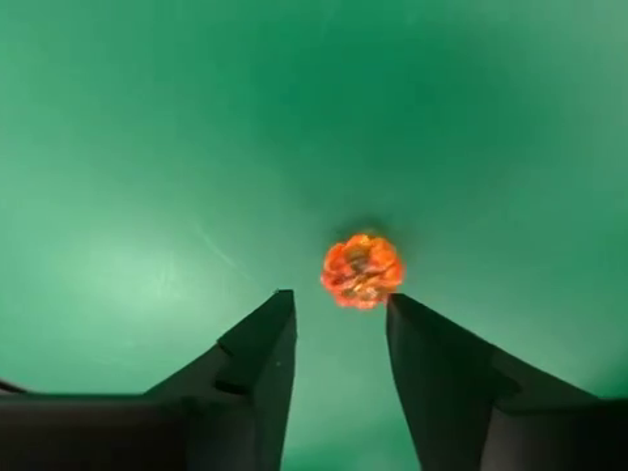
- Need depth of the orange trinket at (x=361, y=270) from the camera. Reply in plain English.
- It's 108 millimetres away.
- Is the green mat at (x=77, y=156) less than 70 millimetres out from the lens? (yes/no)
- no
- Work out how far the surface at (x=559, y=135) is from the camera's viewpoint. Reply in plain English.
- Maybe 94 millimetres.
- Estimate the distance between the camera and the surface at (x=25, y=356). Reply in plain English.
- The depth is 161 millimetres.
